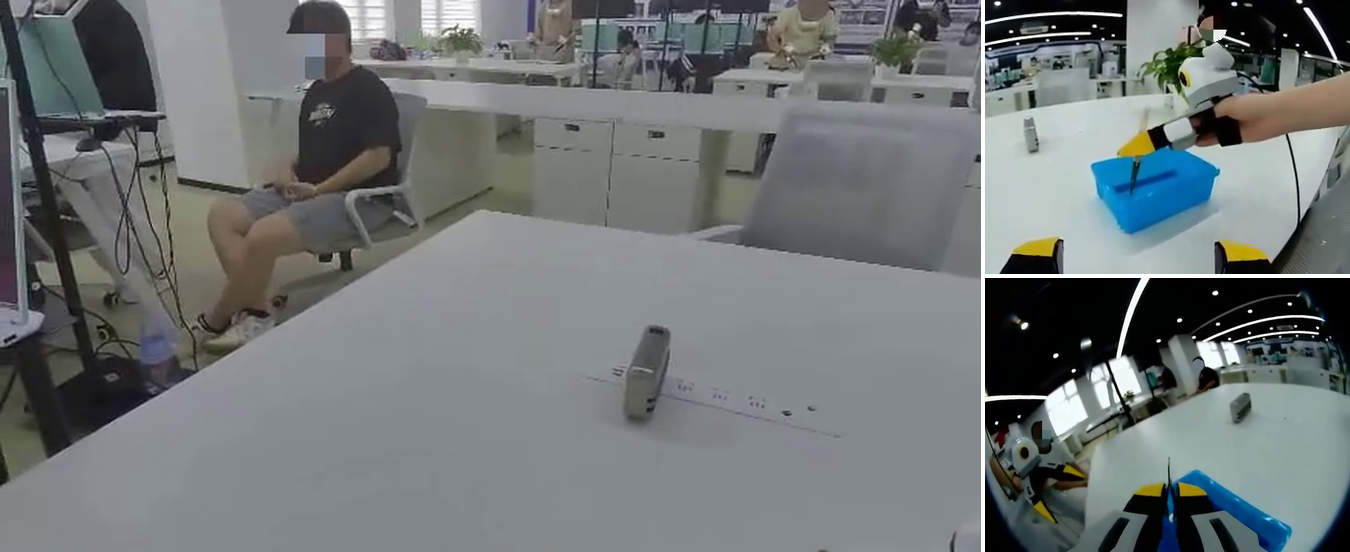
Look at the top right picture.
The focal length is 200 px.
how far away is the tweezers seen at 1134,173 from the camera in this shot Roughly 0.266 m.
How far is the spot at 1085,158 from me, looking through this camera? I'd say 0.424 m.
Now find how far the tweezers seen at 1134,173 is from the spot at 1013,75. My estimate is 5.372 m.
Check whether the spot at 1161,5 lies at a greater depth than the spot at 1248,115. Yes.
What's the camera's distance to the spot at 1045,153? About 0.431 m from the camera.
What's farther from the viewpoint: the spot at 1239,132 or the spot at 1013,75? It's the spot at 1013,75.
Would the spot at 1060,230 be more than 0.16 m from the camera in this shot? Yes.
